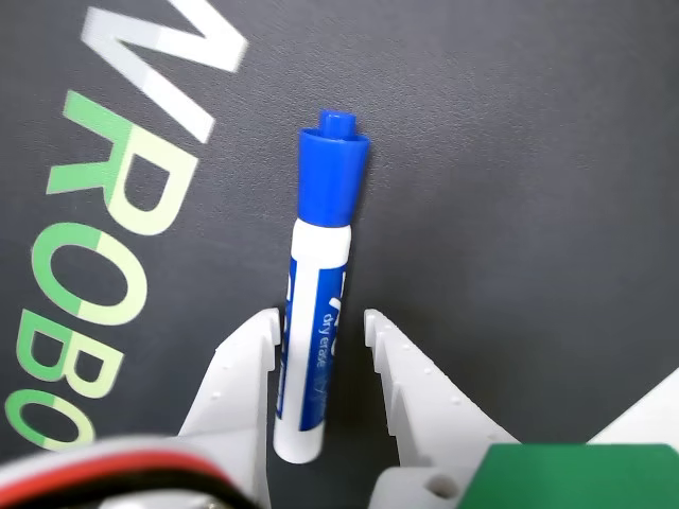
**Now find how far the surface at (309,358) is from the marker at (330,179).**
about 6.0 centimeters

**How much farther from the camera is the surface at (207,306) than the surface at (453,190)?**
about 2.0 centimeters

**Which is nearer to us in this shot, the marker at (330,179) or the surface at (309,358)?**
the marker at (330,179)

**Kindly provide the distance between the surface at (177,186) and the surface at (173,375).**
about 7.6 centimeters

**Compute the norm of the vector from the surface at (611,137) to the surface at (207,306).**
about 13.4 centimeters

